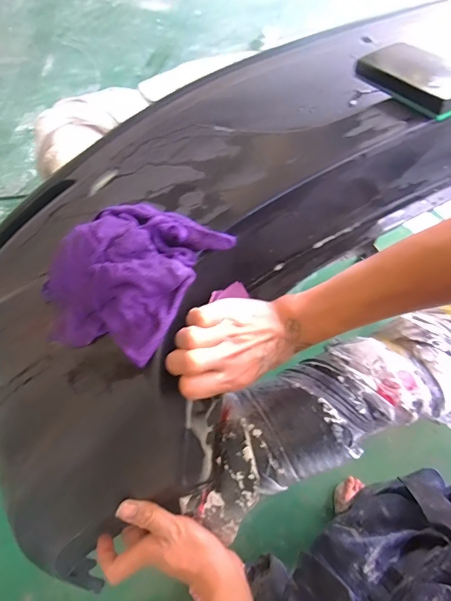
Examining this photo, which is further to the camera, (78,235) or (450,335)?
(450,335)

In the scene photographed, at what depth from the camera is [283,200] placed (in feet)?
1.213

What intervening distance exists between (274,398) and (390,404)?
0.128 meters

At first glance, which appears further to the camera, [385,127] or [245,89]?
[245,89]

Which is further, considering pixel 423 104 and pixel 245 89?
pixel 245 89

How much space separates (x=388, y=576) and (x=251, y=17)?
269.7 centimetres

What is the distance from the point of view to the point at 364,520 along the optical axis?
0.447 meters

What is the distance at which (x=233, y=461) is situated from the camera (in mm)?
375

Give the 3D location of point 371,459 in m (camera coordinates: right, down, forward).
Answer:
(0.554, 0.604, 1.386)

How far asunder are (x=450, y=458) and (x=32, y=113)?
2.563m

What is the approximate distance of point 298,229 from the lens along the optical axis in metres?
0.404

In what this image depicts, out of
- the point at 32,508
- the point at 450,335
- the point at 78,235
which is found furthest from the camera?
the point at 450,335

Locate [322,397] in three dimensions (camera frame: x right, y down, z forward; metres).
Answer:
(0.108, 0.108, 0.405)

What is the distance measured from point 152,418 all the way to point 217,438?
0.096 metres

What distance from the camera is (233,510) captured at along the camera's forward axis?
36.2cm

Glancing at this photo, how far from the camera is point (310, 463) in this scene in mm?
391

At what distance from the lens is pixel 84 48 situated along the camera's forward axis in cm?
226.7

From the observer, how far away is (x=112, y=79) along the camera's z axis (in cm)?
220.5

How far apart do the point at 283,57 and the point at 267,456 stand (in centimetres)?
51.8

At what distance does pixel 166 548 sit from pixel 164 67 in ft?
8.041

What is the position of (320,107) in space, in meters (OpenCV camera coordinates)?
(0.120, -0.244, 0.460)

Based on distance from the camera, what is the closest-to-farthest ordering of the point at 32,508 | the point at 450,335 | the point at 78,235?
1. the point at 78,235
2. the point at 32,508
3. the point at 450,335

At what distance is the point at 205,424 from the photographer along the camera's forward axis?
393 mm
